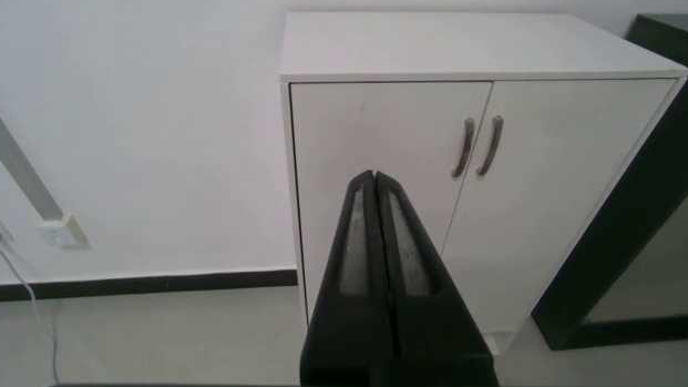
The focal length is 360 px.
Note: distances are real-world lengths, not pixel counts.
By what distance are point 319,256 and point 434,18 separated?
416mm

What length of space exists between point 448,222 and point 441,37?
270mm

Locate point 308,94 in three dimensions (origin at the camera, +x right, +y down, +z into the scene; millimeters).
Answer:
(-39, -107, 398)

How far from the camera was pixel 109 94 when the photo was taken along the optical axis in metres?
0.656

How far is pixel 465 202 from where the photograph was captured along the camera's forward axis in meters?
0.544

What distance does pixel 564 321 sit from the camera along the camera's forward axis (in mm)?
861

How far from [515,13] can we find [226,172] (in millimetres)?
626

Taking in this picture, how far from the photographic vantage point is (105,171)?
0.756 metres

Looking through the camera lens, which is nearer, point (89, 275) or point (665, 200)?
point (665, 200)

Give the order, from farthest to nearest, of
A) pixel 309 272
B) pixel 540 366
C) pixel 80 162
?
pixel 540 366, pixel 80 162, pixel 309 272

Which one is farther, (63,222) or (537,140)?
(63,222)

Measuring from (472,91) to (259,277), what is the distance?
2.587 feet

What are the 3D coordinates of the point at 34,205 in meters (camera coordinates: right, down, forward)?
(-0.659, 0.026, 0.772)

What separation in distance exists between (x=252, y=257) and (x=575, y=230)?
2.431 ft

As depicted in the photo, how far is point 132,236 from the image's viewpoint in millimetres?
880

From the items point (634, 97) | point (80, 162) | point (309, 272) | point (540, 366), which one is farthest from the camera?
point (540, 366)

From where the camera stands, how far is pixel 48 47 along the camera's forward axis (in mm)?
599

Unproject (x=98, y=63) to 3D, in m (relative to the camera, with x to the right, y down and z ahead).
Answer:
(-0.419, -0.221, 0.621)

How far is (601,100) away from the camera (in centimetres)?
45.4

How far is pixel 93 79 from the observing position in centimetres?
63.6

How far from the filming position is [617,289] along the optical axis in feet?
2.498

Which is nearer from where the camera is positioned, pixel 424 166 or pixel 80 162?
pixel 424 166

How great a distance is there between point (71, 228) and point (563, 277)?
3.771 feet
